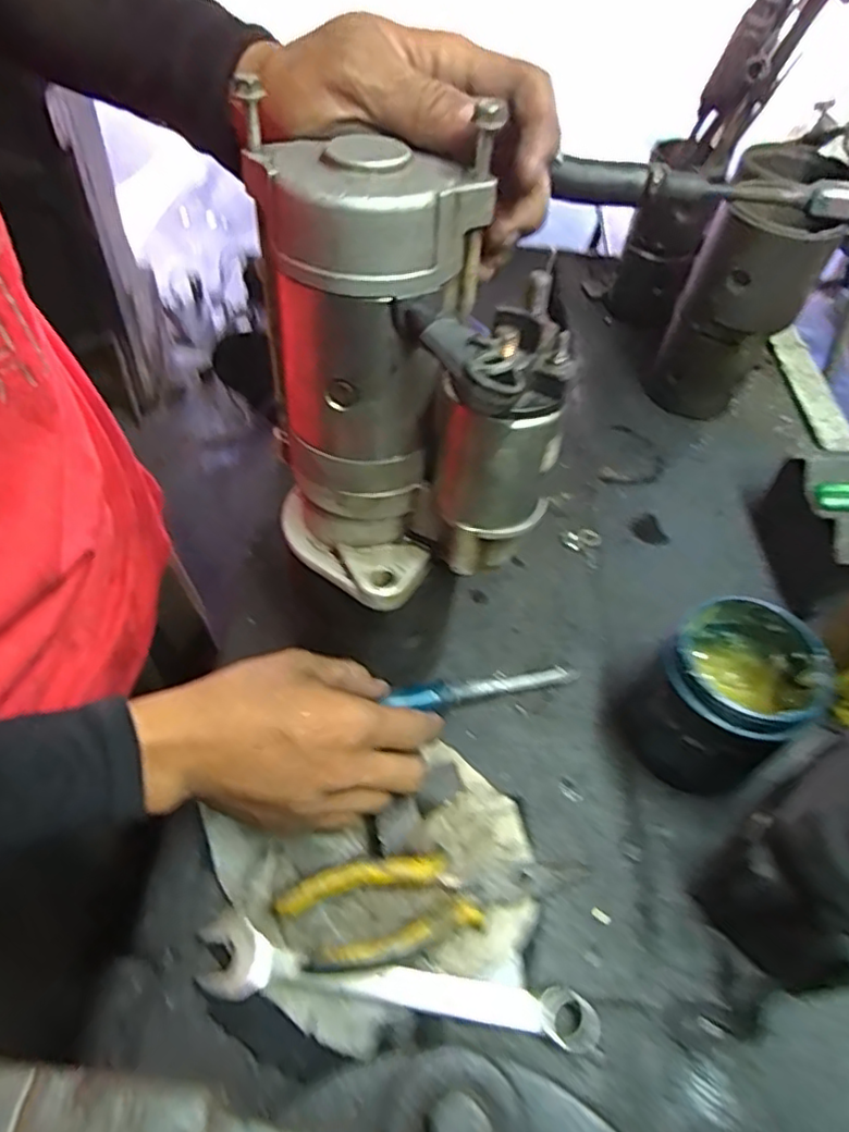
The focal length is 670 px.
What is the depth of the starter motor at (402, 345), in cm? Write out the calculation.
Edges: (349, 132), (399, 608)
True size ≈ 22.8 cm
Size in the image = √((399 - 349)² + (608 - 132)²) = 479 px
Depth = focal length × true size / size in the image = 670 × 22.8 / 479 = 31.9 cm
